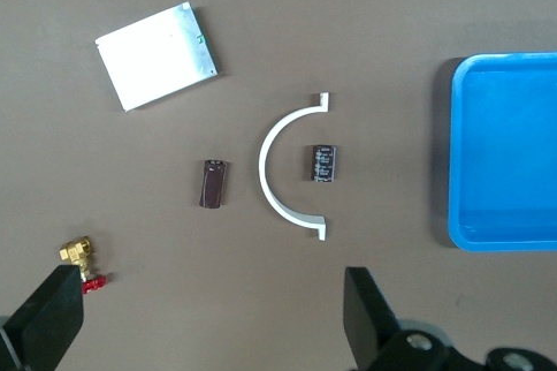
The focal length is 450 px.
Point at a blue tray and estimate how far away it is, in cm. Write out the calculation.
Location: (527, 143)
Edge pixels: (527, 53), (527, 249)
Size in pixels = 249 − 53 = 196 px
True size ≈ 26.2 cm
Distance from the camera = focal length × true size ÷ size in pixels = 450 × 26.2 ÷ 196 = 60.2 cm
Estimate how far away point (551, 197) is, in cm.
61.4
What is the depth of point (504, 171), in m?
0.611
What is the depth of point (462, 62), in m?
0.566
